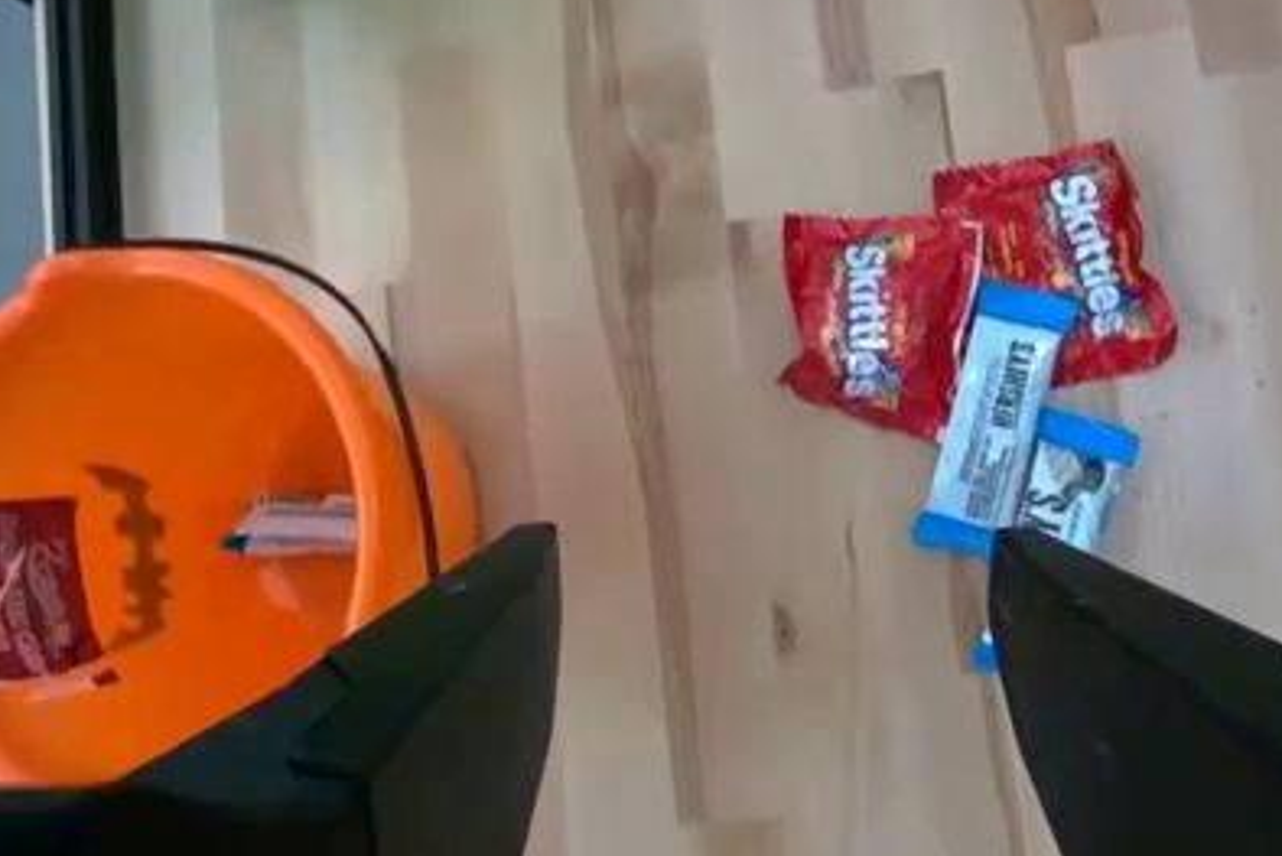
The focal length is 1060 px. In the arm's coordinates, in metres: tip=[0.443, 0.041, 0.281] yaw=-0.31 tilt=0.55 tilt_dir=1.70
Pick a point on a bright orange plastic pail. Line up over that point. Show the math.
Bright orange plastic pail: pixel (122, 558)
Going straight down, the gripper lands at: (911, 549)
Gap right in the image ≈ -0.281 m
Gap up in the image ≈ -0.003 m
Image right, in the arm's axes = (cos(yaw), sin(yaw)) = (cos(-0.31), sin(-0.31)) = (0.952, -0.305)
Image up, in the arm's axes = (-sin(yaw), cos(yaw)) = (0.305, 0.952)
Move = gap right * image right + gap up * image up = -0.281 * (0.952, -0.305) + (-0.003) * (0.305, 0.952) = (-0.268, 0.083) m
Goal = tip + move = (0.443, 0.041) + (-0.268, 0.083) = (0.175, 0.124) m
Length of the move = sqrt((-0.268)^2 + 0.083^2) = 0.281 m
Already lined up (within 0.02 m)? 0.281 >= 0.02, so no
